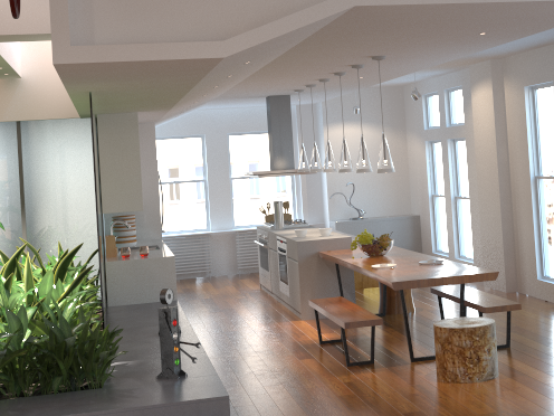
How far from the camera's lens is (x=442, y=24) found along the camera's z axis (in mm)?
6367

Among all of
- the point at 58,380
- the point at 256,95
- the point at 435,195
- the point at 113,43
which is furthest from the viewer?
the point at 435,195

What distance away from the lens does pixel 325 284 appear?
10.6 m

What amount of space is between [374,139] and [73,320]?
8780 millimetres

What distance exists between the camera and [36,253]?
1005 centimetres

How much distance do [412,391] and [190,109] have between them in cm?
650

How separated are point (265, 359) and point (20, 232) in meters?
3.29

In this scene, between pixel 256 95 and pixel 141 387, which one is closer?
pixel 141 387

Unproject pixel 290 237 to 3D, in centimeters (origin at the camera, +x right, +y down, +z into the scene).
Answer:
(16, 32, 1109)

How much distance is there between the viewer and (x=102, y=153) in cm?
995

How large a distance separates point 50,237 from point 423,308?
4.01 metres

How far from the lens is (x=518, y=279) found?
1131cm

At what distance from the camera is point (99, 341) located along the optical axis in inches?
256

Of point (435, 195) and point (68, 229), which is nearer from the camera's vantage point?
point (68, 229)

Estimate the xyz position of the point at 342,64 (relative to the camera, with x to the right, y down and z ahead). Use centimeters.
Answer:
(59, -129, 885)

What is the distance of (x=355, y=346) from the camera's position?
8950mm

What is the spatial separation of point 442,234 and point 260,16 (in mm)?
9110

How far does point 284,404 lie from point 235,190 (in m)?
8.53

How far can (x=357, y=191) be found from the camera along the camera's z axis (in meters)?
15.1

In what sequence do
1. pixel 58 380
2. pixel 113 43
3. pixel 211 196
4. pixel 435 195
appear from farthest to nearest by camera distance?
pixel 211 196 > pixel 435 195 > pixel 58 380 > pixel 113 43

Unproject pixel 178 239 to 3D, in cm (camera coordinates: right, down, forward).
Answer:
(-148, 47, 1519)

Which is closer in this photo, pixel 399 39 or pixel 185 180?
pixel 399 39

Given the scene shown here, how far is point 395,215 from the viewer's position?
49.8ft
